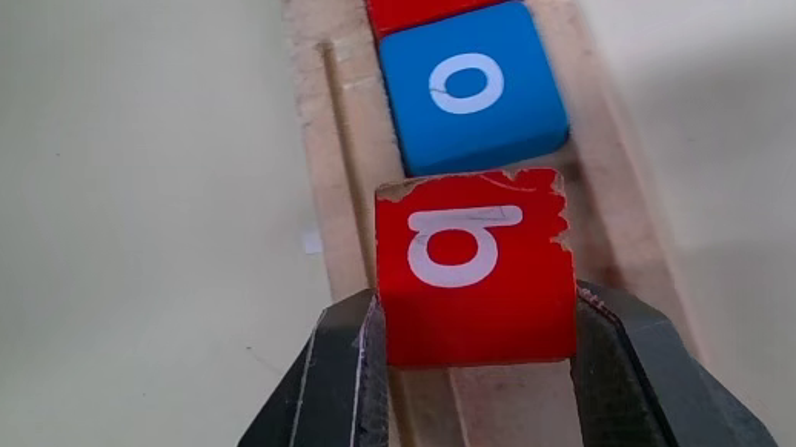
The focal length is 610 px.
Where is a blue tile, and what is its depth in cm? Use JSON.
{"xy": [467, 76], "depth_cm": 12.1}
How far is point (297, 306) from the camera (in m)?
0.123
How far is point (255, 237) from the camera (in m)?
0.129
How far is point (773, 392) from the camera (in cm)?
10.4
